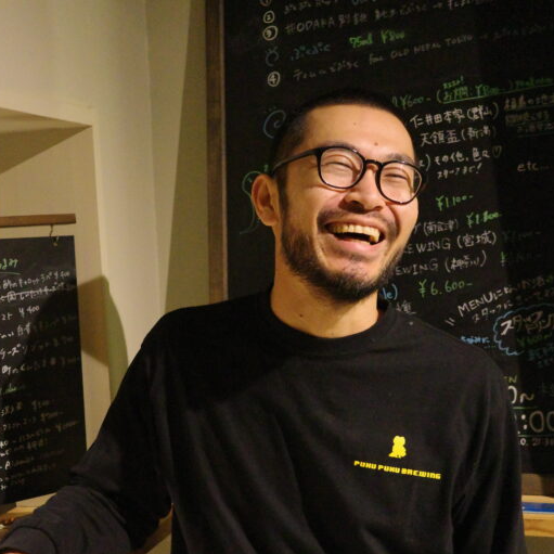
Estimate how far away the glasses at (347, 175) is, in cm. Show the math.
Edges: (279, 162), (418, 196)
Actual span ≈ 16.1 cm
Apparent span = √((418 - 279)² + (196 - 162)²) = 143 px
Focal length ≈ 1140 px
Distance = focal length × actual span / apparent span = 1140 × 16.1 / 143 = 128.3 cm
